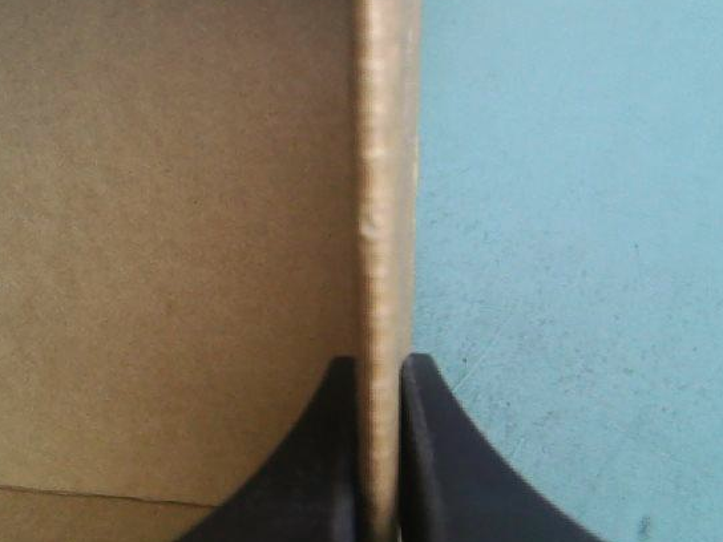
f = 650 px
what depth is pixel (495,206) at 373 mm
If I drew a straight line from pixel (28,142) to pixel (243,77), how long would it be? 57 mm
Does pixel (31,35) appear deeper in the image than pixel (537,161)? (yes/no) no
